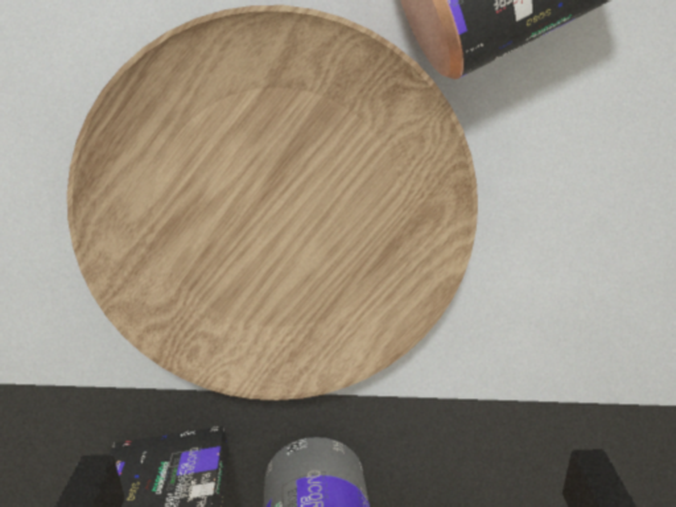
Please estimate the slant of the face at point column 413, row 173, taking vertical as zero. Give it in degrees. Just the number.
68

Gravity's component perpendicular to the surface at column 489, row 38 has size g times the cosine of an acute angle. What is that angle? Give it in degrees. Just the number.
38

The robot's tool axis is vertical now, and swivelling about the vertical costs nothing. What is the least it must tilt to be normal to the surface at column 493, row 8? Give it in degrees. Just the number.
15

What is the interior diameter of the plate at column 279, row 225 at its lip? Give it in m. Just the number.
0.235

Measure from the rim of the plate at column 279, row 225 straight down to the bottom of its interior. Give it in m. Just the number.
0.022

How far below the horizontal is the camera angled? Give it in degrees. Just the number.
70

